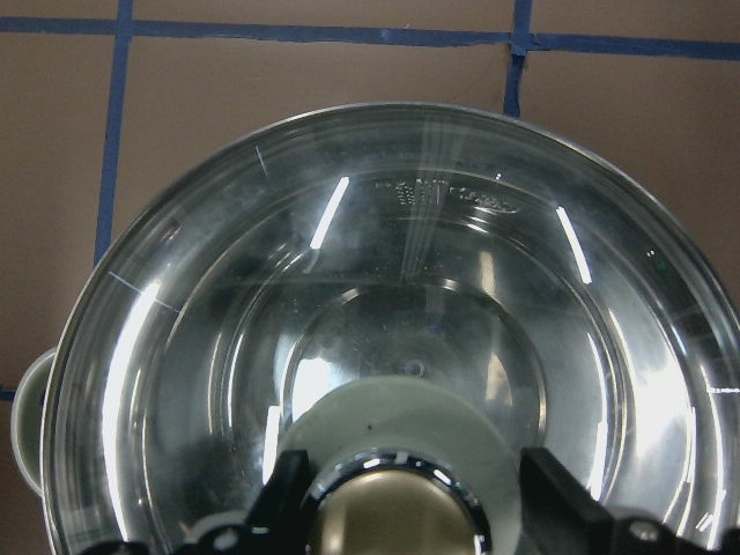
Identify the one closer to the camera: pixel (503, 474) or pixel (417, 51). pixel (503, 474)
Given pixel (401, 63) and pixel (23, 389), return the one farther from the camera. pixel (401, 63)
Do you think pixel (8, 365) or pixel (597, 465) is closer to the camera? pixel (597, 465)
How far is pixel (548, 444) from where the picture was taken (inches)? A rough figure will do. 10 inches
